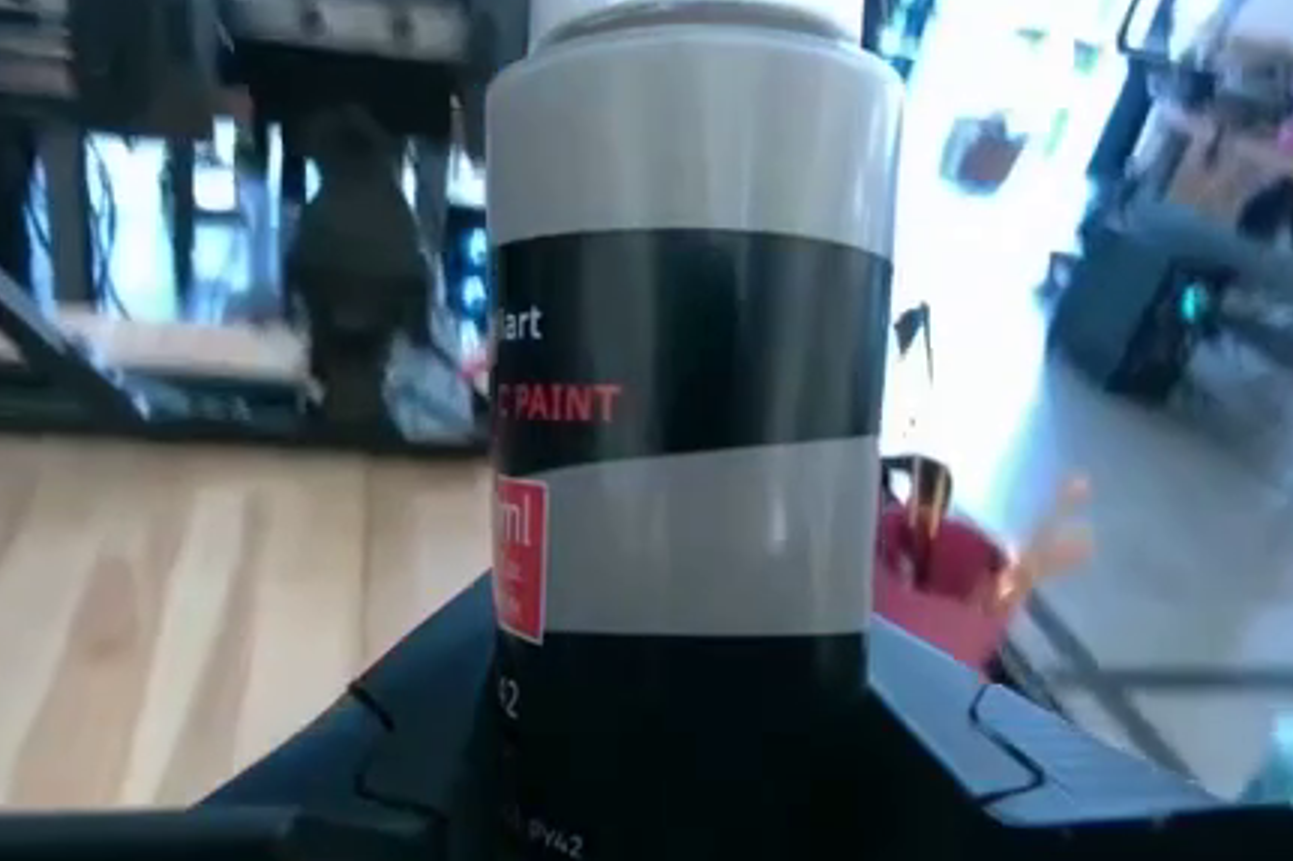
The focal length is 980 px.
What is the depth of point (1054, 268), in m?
3.835
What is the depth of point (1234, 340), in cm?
315.9
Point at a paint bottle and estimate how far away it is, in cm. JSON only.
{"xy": [688, 427], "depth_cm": 6.9}
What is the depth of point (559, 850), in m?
0.073
